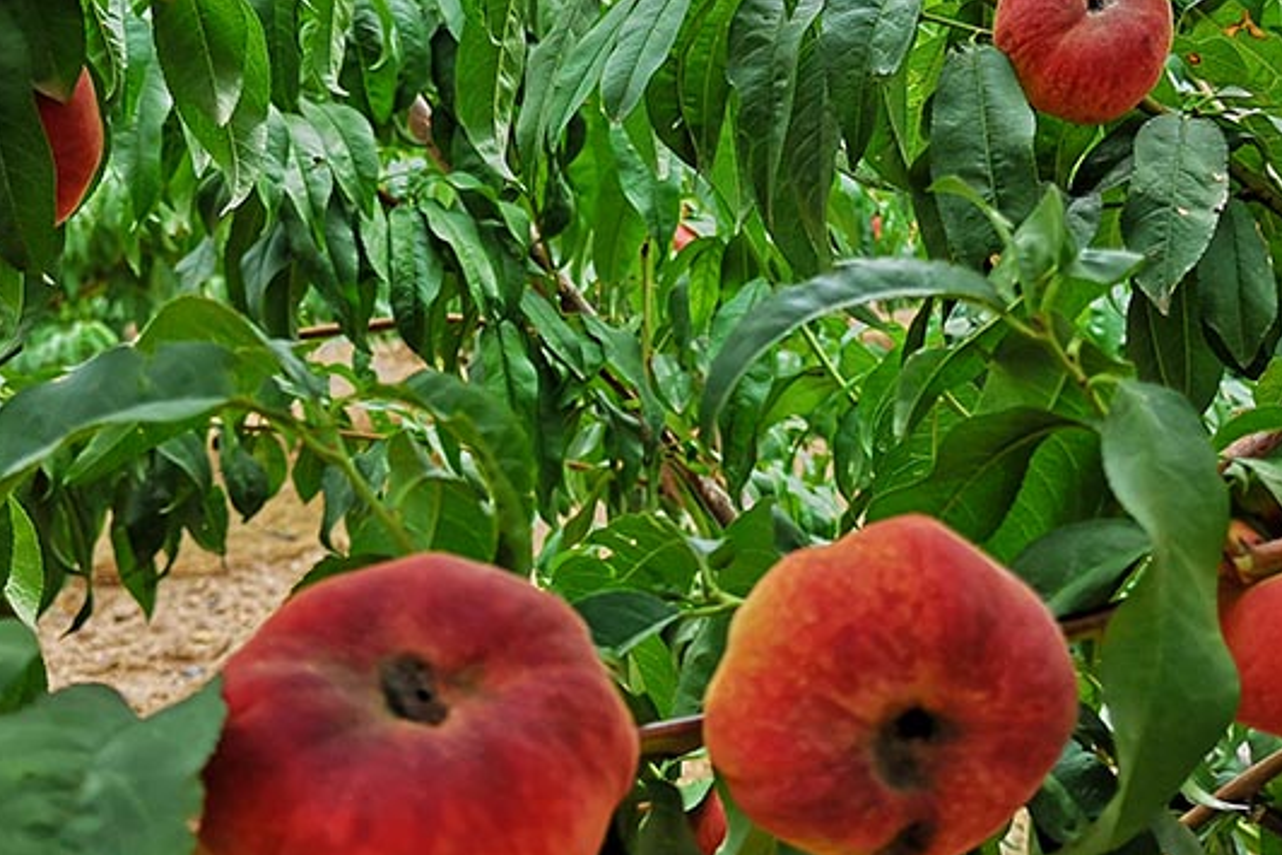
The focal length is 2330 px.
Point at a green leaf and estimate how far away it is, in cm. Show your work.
Position in the image: (1162, 615)
Endpoints: (1133, 832), (1172, 393)
Size in the image = sqrt((1172 - 1133)^2 + (832 - 393)^2) = 441 px
Physical size ≈ 8.1 cm
Distance from the camera = focal length * physical size / size in the image = 2330 * 8.1 / 441 = 42.8 cm
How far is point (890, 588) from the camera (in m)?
0.43
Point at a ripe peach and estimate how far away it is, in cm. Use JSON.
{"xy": [432, 735], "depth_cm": 40.6}
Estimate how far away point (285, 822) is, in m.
0.39
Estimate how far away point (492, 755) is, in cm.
40.6
